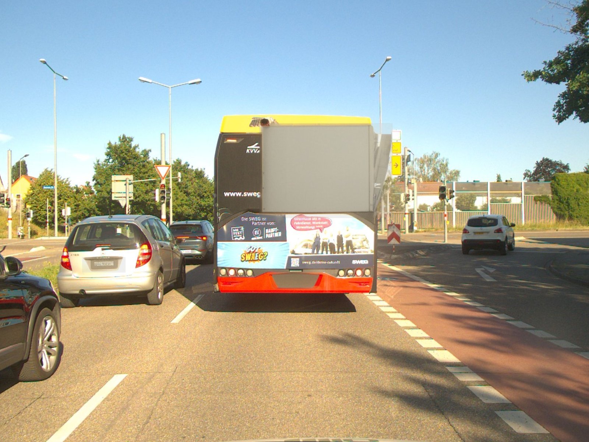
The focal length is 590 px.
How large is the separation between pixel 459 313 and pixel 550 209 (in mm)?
62044

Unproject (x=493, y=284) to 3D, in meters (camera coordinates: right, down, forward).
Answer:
(4.70, 1.44, 13.97)

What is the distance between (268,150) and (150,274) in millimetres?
3088

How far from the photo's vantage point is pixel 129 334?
8019mm

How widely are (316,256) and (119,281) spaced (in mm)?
3550

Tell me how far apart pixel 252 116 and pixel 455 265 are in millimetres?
12279

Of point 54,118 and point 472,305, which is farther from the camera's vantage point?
point 54,118

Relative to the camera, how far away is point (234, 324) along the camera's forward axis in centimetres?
861

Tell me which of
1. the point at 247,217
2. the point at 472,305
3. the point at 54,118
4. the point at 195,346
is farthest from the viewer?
the point at 54,118

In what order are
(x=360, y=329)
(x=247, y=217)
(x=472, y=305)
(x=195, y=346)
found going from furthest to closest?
(x=472, y=305) > (x=247, y=217) > (x=360, y=329) > (x=195, y=346)

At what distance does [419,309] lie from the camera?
10.1 meters

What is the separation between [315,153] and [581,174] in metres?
65.1

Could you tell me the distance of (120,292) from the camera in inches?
406

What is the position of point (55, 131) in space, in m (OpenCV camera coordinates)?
(-17.78, -6.34, 44.28)

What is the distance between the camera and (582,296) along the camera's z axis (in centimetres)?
1208

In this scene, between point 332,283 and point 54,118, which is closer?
point 332,283

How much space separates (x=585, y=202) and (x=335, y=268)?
63.8m

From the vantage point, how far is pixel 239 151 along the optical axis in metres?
9.05

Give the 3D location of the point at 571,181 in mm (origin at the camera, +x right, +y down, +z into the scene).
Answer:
(30807, -4205, 65686)

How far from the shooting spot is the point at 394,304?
10.7 meters

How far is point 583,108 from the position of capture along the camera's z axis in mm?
14591

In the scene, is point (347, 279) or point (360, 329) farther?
point (347, 279)

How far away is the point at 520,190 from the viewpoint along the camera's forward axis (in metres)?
65.9
